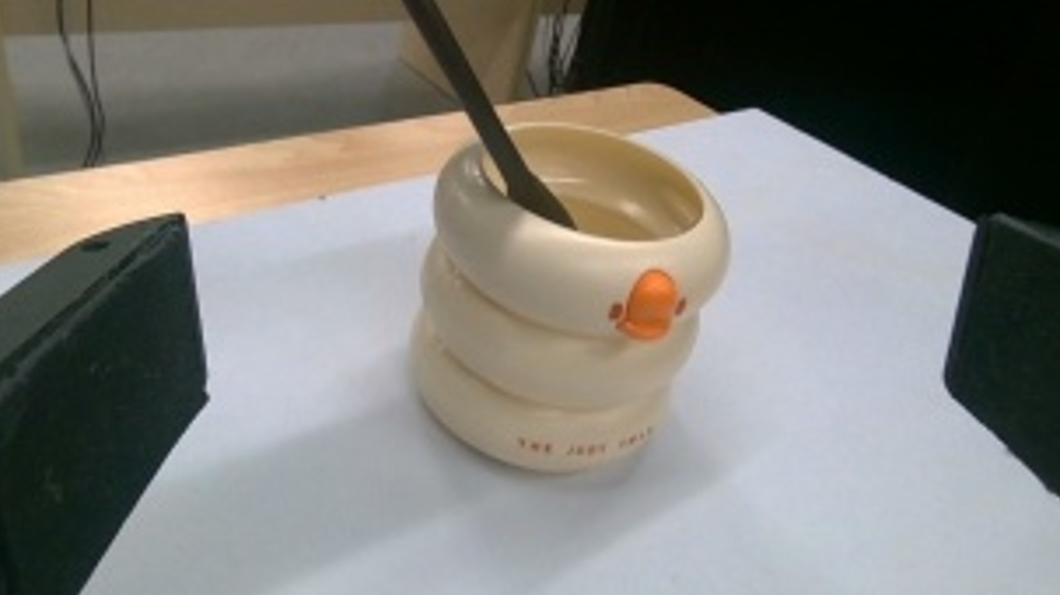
[request] Let's figure out how wide the cup at (557, 320) is. [m]
[reply] 0.099 metres
